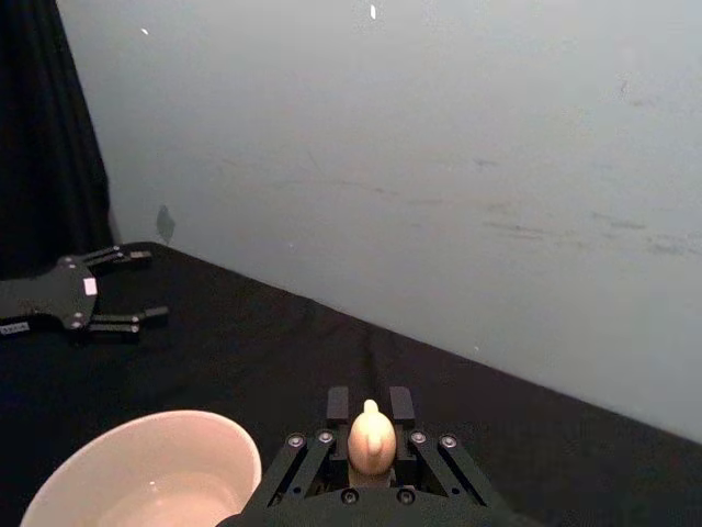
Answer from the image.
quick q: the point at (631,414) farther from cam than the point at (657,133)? Yes
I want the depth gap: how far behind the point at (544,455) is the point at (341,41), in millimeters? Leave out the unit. 108
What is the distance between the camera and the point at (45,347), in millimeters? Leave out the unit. 524
